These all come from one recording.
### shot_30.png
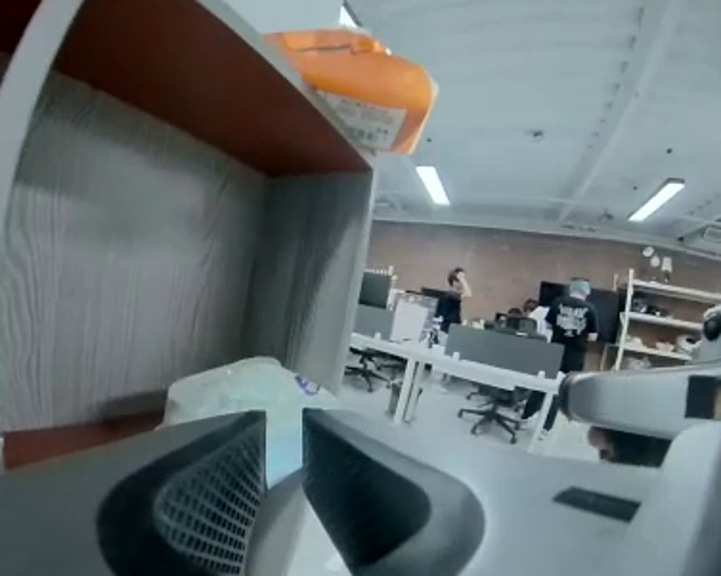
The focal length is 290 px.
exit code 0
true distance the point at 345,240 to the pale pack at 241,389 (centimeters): 16.2
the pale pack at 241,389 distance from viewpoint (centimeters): 18.3
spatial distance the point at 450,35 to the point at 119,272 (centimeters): 244.8
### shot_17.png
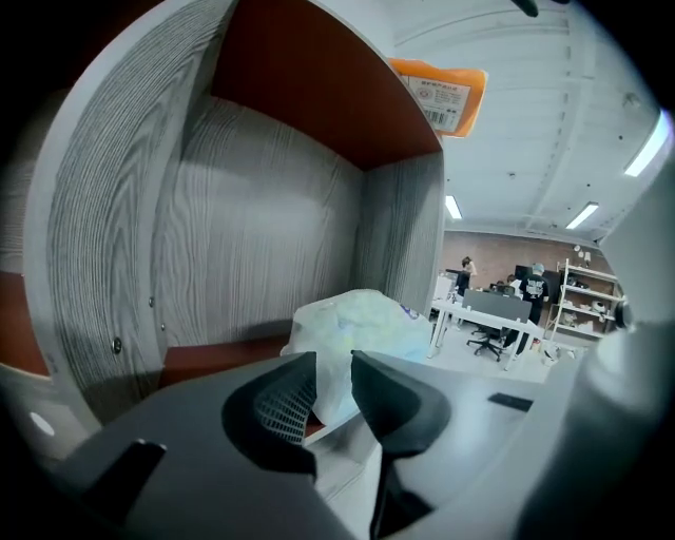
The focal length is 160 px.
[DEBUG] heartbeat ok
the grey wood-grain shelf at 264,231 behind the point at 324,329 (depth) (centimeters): 4.6
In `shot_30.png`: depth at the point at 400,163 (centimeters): 375.1
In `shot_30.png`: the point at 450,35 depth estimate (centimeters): 164.3
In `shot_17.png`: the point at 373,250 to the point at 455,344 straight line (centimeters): 356.3
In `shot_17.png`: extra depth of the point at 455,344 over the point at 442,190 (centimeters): 239.8
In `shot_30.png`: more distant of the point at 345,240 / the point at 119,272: point at 345,240
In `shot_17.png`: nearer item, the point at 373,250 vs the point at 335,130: point at 335,130
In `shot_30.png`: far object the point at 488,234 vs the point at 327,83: point at 488,234
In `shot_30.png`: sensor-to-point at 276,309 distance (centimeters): 30.0
